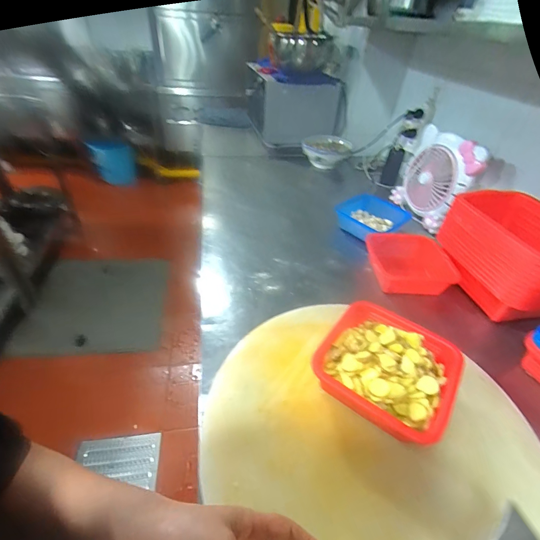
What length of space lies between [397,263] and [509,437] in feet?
1.394

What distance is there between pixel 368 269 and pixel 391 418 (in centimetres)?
39.0

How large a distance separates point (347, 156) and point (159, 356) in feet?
4.273

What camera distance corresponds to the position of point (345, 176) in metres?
1.304

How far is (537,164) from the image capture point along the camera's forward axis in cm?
108.2

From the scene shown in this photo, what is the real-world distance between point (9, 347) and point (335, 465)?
5.913ft

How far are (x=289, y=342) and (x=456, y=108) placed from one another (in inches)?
41.04

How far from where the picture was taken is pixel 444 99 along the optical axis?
103.6 cm

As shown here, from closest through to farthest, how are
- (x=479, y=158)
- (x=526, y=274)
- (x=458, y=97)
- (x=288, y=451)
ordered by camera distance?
(x=288, y=451) < (x=526, y=274) < (x=479, y=158) < (x=458, y=97)

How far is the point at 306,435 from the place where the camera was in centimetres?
42.5

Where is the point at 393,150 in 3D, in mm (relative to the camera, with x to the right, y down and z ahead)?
(461, -448, 1152)

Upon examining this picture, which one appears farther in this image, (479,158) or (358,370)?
(479,158)

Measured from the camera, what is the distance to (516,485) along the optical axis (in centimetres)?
39.5

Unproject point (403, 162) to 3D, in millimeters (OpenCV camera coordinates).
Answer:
(507, -409, 1172)

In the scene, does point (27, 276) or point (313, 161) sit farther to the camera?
point (27, 276)

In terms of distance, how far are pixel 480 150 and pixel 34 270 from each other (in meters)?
2.074

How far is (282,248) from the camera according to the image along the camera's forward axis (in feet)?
2.882

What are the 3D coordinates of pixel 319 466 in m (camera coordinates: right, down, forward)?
(0.064, 0.251, 0.395)

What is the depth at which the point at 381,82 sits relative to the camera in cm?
134.3

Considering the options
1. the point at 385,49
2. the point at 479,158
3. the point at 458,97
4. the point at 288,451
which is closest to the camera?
the point at 288,451

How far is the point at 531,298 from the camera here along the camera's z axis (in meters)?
0.585

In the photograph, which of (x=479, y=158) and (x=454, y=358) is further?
(x=479, y=158)

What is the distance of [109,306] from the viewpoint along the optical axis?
175.5 cm
